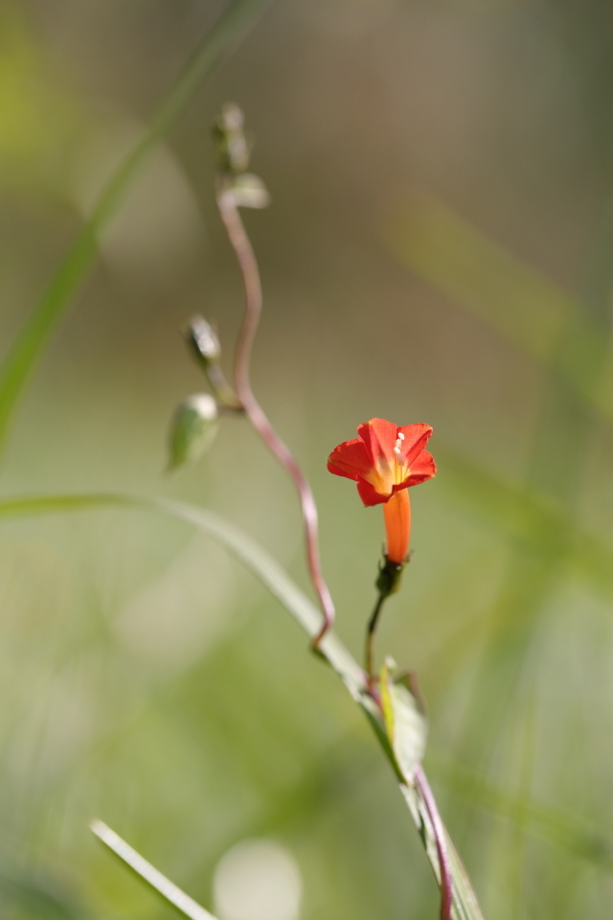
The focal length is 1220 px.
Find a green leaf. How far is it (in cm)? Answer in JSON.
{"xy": [402, 724], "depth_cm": 19.5}
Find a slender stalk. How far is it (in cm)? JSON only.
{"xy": [252, 401], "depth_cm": 24.2}
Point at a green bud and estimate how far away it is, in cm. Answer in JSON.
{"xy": [192, 429], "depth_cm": 23.4}
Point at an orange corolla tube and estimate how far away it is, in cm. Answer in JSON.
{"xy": [387, 474], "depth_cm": 19.9}
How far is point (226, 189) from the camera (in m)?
0.255
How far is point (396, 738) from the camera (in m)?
0.192
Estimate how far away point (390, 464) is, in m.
0.200
